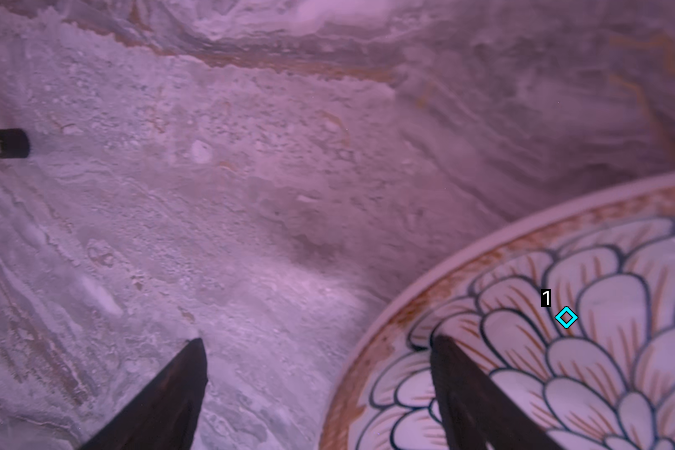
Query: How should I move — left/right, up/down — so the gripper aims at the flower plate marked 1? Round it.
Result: 3in to the right and 1in up in the gripper's frame.
